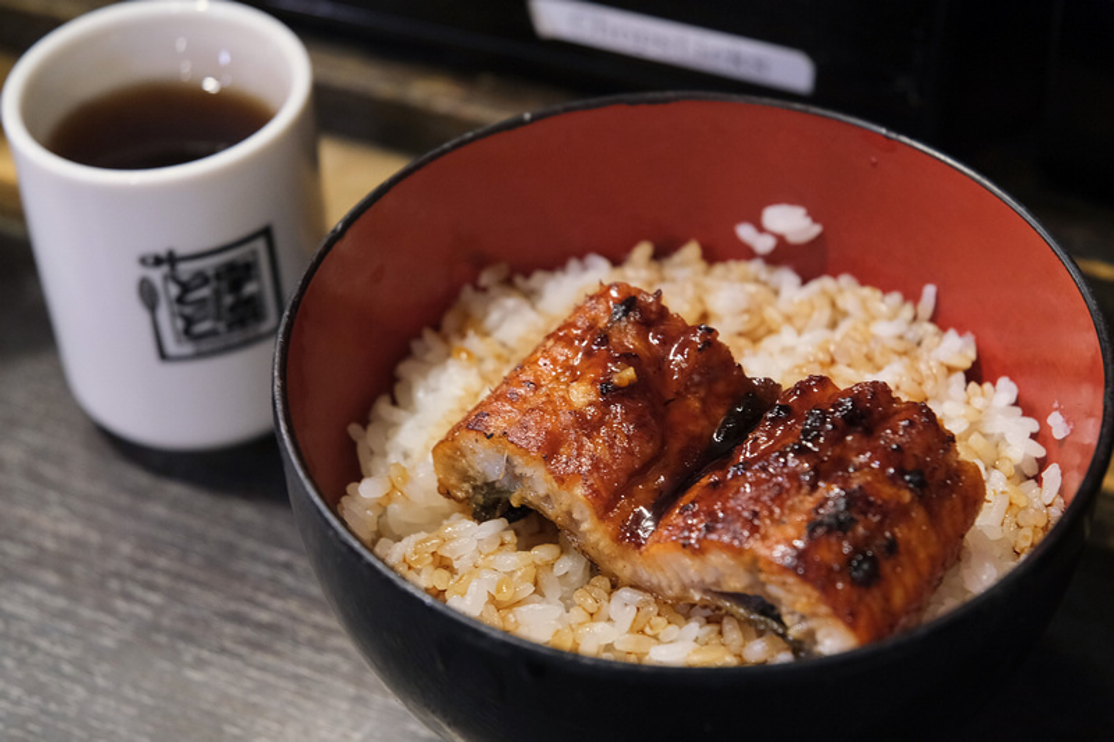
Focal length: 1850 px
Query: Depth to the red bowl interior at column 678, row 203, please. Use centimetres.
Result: 36.5 centimetres
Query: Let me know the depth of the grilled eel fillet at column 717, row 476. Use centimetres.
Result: 29.6 centimetres
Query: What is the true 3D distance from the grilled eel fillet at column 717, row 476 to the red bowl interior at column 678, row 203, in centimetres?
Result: 8.5 centimetres
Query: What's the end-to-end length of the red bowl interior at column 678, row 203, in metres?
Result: 0.138 metres
